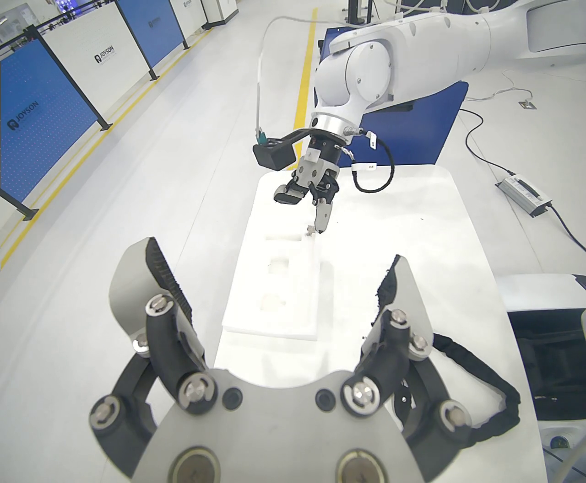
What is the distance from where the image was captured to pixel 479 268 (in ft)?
1.558

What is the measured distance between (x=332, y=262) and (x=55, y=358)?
1653 millimetres

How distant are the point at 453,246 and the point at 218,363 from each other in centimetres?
60.1

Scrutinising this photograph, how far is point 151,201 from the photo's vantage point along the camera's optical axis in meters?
1.732

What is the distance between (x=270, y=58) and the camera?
3003 mm

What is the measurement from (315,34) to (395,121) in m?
4.004

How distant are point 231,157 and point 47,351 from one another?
1823 millimetres

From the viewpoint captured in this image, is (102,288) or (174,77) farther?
(174,77)

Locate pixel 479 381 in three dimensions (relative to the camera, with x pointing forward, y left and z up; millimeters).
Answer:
(361, -355, -243)

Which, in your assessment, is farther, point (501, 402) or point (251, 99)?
point (251, 99)

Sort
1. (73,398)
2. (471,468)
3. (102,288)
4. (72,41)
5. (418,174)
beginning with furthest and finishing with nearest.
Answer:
(72,41) → (102,288) → (73,398) → (418,174) → (471,468)

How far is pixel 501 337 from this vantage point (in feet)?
1.289

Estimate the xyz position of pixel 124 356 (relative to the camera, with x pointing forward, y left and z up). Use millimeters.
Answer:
(1105, 815, -584)

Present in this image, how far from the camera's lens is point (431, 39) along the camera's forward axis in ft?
0.915

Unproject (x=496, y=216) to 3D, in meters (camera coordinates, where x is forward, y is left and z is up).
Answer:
(1.191, -1.247, 0.169)

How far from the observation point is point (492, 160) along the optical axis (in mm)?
1414

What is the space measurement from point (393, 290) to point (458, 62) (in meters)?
0.418

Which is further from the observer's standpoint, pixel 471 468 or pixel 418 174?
pixel 418 174

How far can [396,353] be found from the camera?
0.072 metres

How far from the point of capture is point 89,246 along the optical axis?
157.1 cm

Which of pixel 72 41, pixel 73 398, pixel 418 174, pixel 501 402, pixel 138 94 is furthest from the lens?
pixel 138 94

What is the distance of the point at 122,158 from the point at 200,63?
242.1 centimetres

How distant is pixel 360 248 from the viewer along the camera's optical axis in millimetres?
554
